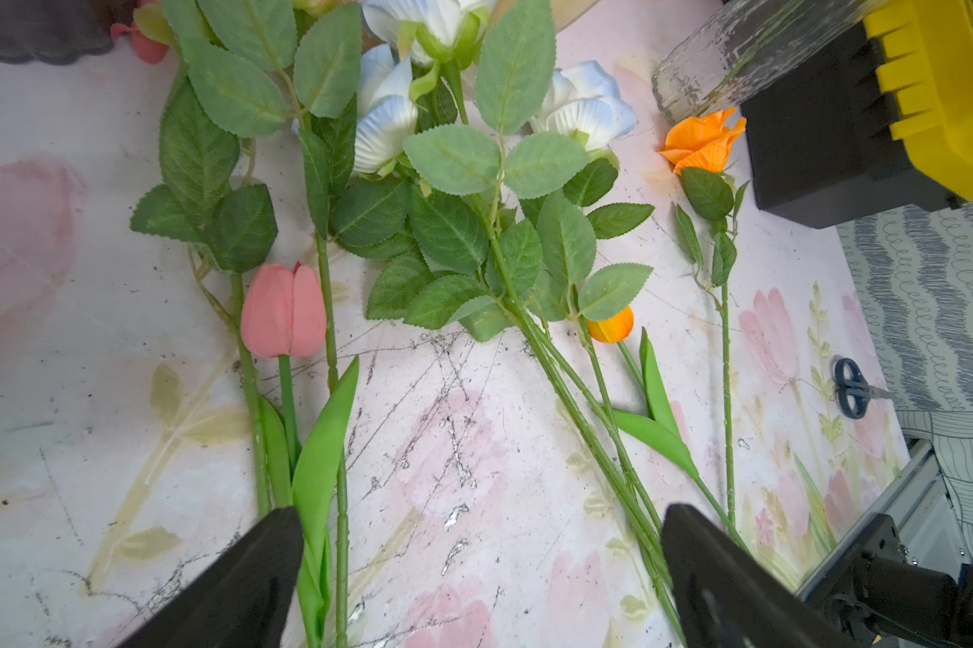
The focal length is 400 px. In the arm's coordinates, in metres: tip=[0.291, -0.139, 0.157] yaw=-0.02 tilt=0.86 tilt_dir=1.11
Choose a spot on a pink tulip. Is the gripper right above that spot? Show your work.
Pink tulip: at (284, 311)
Where the gripper would land: (366, 475)
Error right in the picture ≈ -0.051 m
Error up in the picture ≈ 0.070 m
Picture right, in the arm's axes = (cos(yaw), sin(yaw)) = (cos(-0.02), sin(-0.02)) = (1.000, -0.020)
Picture up, in the arm's axes = (-sin(yaw), cos(yaw)) = (0.020, 1.000)
Move = error right × picture right + error up × picture up = -0.051 × (1.000, -0.020) + 0.070 × (0.020, 1.000) = (-0.050, 0.071) m
New position = tip + move = (0.291, -0.139) + (-0.050, 0.071) = (0.241, -0.068) m
Length of the move = √((-0.050)² + 0.071²) = 0.087 m
Lined up (within 0.02 m)? 0.087 ≥ 0.02, so no
